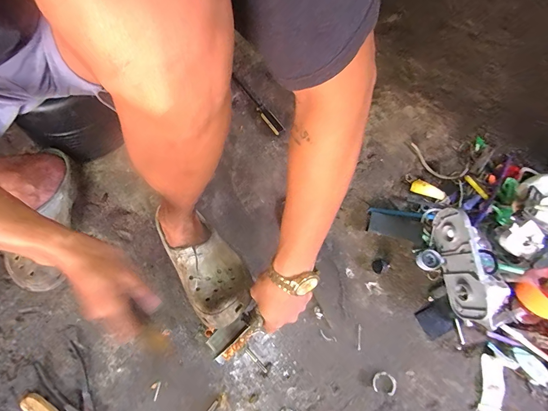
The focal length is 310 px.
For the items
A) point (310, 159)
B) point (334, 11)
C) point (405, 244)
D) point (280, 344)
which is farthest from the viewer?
point (405, 244)

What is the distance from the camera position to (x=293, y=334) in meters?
0.56

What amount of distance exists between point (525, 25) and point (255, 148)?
69.4cm

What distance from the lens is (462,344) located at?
21.79 inches

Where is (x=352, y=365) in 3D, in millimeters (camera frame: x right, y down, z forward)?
(132, 274, 542)

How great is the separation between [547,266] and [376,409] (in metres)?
0.37

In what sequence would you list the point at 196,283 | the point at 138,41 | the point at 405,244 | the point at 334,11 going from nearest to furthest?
the point at 138,41 < the point at 334,11 < the point at 196,283 < the point at 405,244

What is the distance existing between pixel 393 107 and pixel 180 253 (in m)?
0.56

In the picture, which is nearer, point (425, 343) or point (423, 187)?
point (425, 343)

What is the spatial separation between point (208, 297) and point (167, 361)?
160 mm

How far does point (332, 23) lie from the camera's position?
0.22 metres

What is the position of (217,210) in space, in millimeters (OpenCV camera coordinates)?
(-118, 11, 625)

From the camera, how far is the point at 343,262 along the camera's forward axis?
59.9 cm

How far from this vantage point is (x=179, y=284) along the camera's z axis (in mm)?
573

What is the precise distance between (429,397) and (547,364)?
19.1 cm

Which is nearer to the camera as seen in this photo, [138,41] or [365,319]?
[138,41]

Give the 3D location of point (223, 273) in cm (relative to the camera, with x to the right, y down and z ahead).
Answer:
(-8.8, 11.6, 52.1)

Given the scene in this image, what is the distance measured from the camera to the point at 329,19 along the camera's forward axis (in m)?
0.22

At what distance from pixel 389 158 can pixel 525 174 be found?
25.9 cm

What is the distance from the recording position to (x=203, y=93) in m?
0.18

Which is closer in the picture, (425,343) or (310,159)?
(310,159)

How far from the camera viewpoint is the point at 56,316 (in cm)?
53.5

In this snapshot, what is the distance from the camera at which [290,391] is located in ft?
1.73
